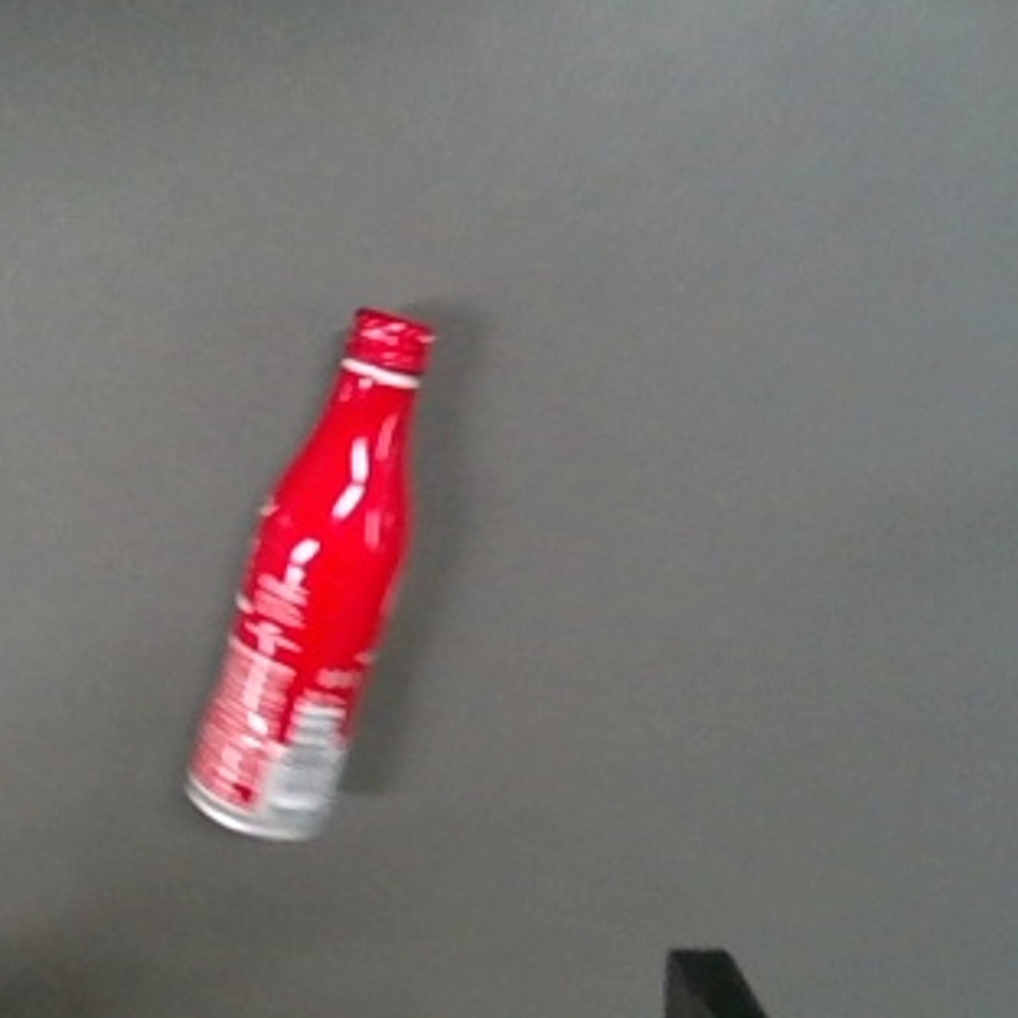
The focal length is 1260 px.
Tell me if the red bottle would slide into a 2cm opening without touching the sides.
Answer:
no
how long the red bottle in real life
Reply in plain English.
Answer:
It's 18.4cm long.
